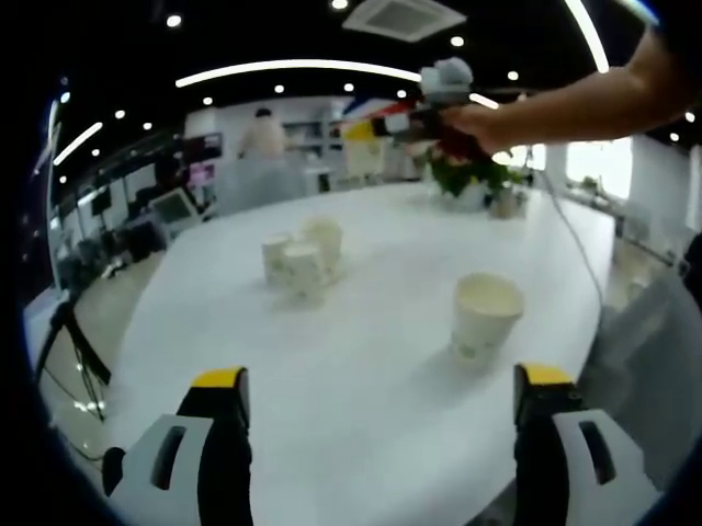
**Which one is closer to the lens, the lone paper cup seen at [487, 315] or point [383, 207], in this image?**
The lone paper cup seen at [487, 315]

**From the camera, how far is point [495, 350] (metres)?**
0.208 m

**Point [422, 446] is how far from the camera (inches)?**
6.1 in

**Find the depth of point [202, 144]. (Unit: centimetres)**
190.9 cm

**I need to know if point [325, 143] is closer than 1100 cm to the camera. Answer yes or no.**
Yes

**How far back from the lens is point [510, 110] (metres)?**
0.187 m

